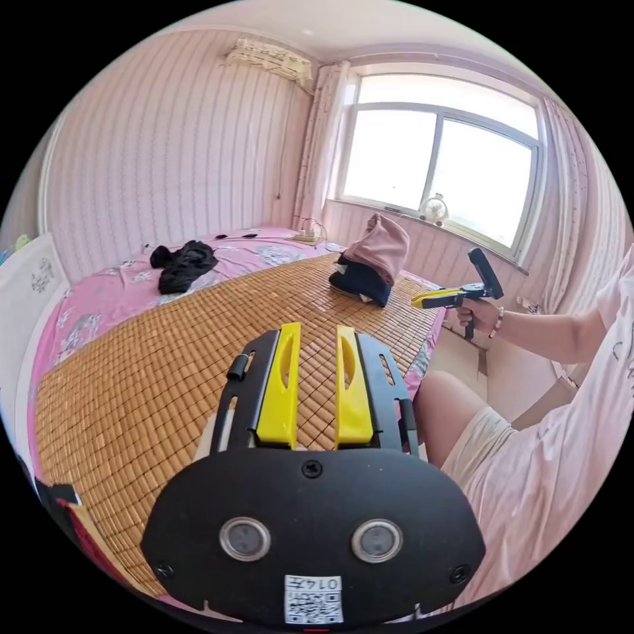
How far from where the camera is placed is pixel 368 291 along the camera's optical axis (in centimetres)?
81.4

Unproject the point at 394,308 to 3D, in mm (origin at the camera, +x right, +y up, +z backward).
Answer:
(363, 72, -854)

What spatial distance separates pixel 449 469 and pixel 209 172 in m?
2.474

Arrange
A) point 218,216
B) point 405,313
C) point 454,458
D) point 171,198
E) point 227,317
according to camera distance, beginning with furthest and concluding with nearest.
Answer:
point 218,216, point 171,198, point 405,313, point 227,317, point 454,458

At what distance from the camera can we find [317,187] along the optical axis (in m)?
1.911

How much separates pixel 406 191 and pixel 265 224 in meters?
1.744

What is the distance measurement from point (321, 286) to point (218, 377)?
2.165 ft

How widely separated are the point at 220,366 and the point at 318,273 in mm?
777

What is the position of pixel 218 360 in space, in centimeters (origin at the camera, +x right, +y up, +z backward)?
(-29.7, -10.9, -49.4)

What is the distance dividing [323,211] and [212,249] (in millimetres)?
1514

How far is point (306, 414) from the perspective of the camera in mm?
396

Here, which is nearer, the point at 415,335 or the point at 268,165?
the point at 415,335

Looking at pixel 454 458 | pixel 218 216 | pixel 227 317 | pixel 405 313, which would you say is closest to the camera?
pixel 454 458

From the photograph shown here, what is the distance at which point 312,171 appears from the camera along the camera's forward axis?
6.053 feet

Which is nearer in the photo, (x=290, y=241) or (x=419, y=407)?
(x=419, y=407)

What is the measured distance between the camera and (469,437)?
274 millimetres

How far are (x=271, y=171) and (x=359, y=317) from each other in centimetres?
218.6

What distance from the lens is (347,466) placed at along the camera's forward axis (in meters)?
0.047

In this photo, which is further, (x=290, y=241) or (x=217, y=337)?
(x=290, y=241)

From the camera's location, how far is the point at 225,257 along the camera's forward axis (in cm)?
114.8

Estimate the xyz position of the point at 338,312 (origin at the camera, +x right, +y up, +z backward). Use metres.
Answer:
(0.079, 0.043, -0.767)

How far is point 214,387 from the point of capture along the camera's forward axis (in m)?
0.419

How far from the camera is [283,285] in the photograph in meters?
0.893
